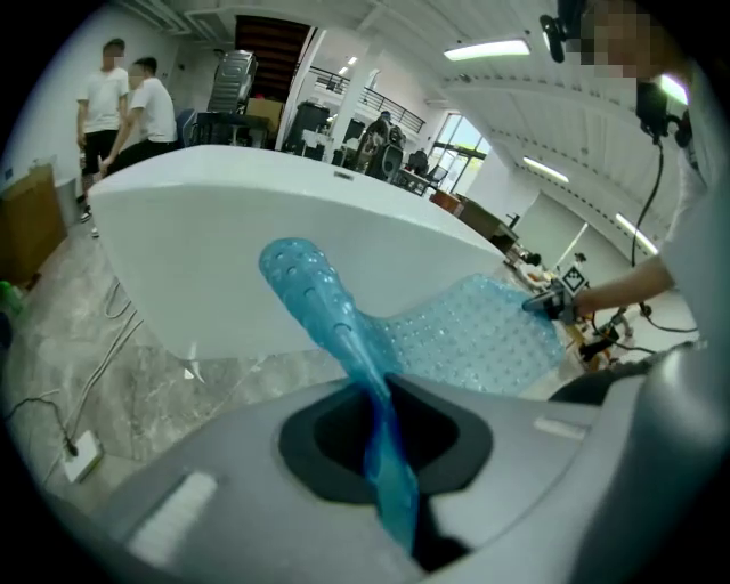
What depth would a depth sensor at the camera report for the spot at pixel (272, 238)? Give it in mm. No need to be exact. -> The depth is 352 millimeters.
How far away does the spot at pixel (483, 170) sit from the point where this was shot? Give it in mm. No need to be exact. -> Roughly 4755 millimeters from the viewpoint.
The spot at pixel (524, 258) is how far from the camera? Give it in mm. No need to be exact. -> Its depth is about 5384 millimeters.
I'd like the distance from the camera to the spot at pixel (276, 380). Give it in mm. No need to be exact. -> The camera is 629 millimeters from the spot at pixel (276, 380).
camera to the spot at pixel (364, 235) distance pls
Give it in mm. No need to be exact. -> Looks like 447 millimeters.
From where this photo was taken, how far away is the spot at pixel (251, 282)? Give it in mm. No need to be exact. -> The spot at pixel (251, 282) sits about 411 millimeters away.
Please report the distance between the lens and the spot at pixel (342, 254). Give it in mm. No need to be exact. -> Roughly 464 millimeters.
